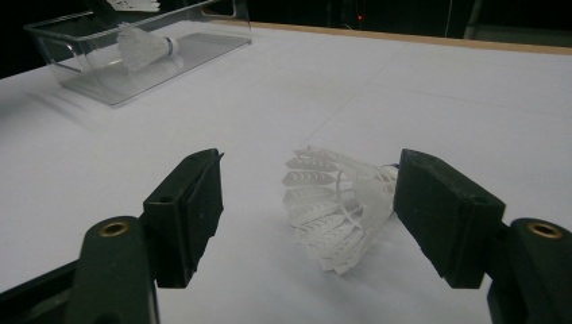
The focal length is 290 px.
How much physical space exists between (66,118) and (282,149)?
257 millimetres

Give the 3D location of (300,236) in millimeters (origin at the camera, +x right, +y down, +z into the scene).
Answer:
(9, 44, 172)

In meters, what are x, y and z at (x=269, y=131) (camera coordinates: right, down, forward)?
(-0.015, -0.027, 0.265)

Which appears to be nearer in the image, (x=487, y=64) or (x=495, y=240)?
(x=495, y=240)

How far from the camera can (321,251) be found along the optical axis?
0.163m

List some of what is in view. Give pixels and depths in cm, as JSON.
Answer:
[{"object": "tray", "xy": [81, 76], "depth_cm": 33.7}]

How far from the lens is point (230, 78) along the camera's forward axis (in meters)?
0.367

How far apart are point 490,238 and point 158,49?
37.7 cm

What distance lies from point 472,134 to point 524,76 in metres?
0.140

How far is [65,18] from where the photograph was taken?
0.384 m

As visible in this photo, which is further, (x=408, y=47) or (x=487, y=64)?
(x=408, y=47)

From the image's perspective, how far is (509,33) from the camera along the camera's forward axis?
1147mm

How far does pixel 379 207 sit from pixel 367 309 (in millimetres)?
54

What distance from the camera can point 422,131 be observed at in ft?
0.799

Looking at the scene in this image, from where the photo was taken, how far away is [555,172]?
19.4 cm

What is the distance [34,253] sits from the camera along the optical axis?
0.593 feet

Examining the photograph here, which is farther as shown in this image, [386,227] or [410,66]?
[410,66]

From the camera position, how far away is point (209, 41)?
410mm
